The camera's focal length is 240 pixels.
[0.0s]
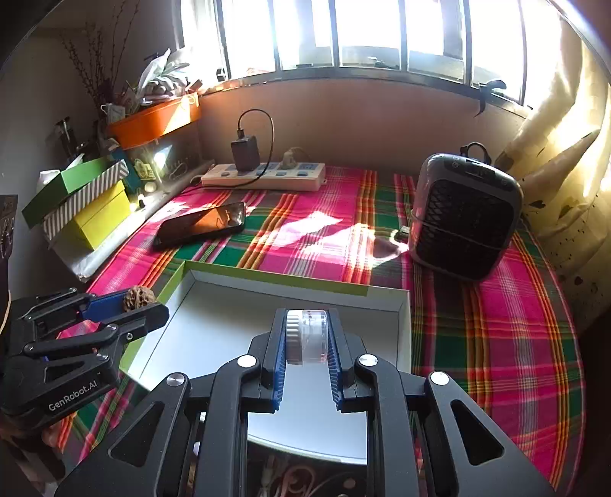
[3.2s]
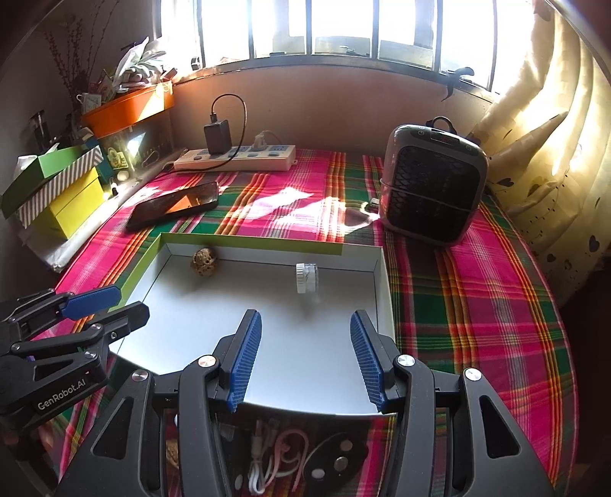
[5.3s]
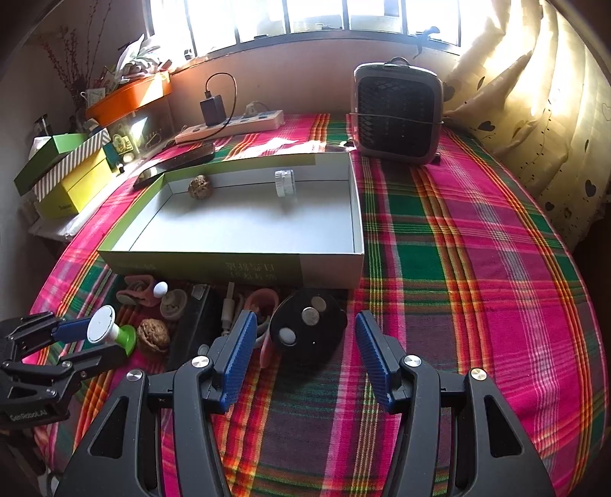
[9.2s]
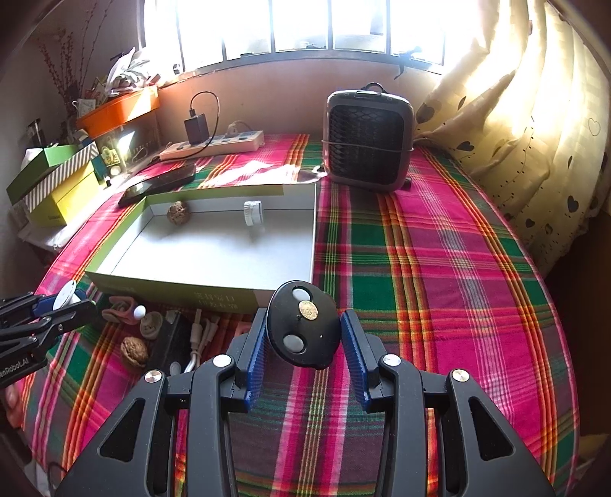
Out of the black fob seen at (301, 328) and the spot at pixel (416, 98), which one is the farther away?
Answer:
I think the spot at pixel (416, 98).
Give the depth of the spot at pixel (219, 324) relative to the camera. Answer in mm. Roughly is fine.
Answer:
174 millimetres, roughly.
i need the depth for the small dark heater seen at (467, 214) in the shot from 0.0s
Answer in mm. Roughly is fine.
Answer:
Roughly 182 millimetres from the viewpoint.
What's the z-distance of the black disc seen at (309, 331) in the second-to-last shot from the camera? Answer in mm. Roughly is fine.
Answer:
The camera is 125 millimetres from the black disc seen at (309, 331) in the second-to-last shot.
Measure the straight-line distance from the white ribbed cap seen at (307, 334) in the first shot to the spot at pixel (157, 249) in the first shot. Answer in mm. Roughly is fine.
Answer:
I get 328 millimetres.
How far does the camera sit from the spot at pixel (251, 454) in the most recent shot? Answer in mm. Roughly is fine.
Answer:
Maybe 105 millimetres.
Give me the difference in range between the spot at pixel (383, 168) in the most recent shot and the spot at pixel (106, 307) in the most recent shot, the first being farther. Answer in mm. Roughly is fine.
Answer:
About 86 millimetres further away.
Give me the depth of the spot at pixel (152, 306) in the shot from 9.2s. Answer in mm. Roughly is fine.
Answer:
Roughly 186 millimetres from the viewpoint.
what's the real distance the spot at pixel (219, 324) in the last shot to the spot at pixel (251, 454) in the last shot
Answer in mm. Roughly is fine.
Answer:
Around 104 millimetres.
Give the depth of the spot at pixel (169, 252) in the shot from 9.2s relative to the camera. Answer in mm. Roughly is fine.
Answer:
About 233 millimetres.
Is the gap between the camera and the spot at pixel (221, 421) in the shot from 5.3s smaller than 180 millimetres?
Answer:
Yes
